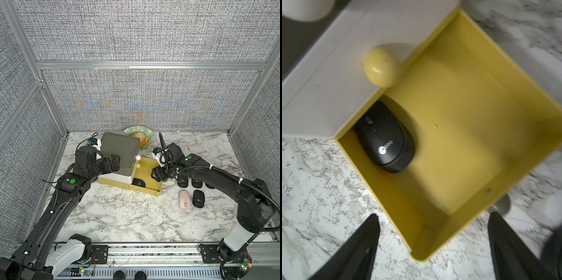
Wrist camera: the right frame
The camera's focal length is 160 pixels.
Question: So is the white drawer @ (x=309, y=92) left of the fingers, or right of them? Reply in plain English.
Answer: I'm going with left.

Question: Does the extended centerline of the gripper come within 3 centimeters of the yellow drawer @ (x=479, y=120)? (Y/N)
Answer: N

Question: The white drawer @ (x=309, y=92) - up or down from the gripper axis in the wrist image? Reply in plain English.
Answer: The gripper should go up.

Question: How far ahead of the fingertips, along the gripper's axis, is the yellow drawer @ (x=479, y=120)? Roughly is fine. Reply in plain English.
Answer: 13 centimeters more.

